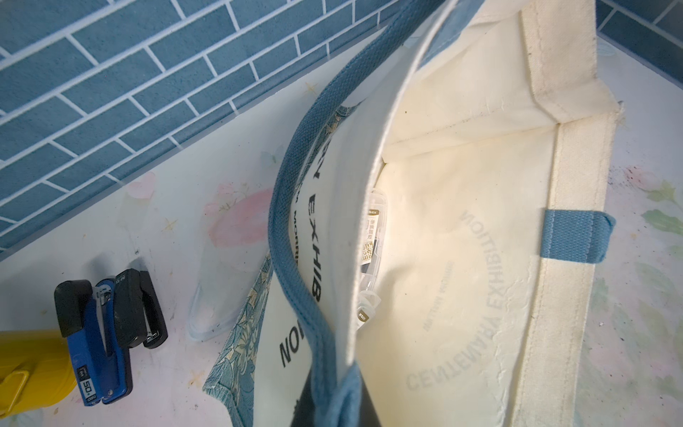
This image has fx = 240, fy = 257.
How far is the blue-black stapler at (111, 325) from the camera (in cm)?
33.3
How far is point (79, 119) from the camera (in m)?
0.349
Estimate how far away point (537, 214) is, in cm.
20.8
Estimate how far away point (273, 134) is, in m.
0.420
